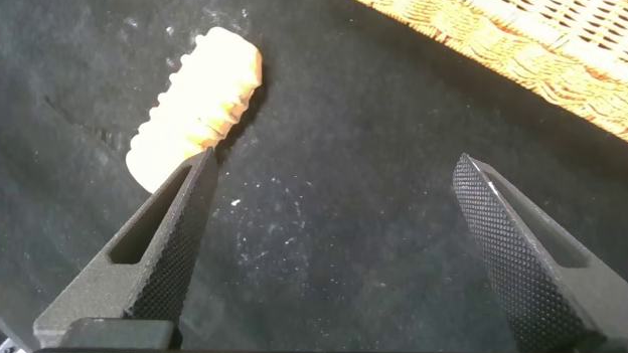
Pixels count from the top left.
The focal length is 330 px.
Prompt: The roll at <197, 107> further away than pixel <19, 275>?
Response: no

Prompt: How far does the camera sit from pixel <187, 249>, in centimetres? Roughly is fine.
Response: about 10 cm

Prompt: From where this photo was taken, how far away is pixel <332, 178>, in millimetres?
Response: about 261 mm

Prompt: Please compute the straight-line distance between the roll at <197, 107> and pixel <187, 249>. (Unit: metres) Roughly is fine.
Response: about 0.19 m

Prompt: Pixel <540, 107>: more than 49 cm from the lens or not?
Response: no

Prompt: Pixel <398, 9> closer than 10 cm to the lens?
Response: no

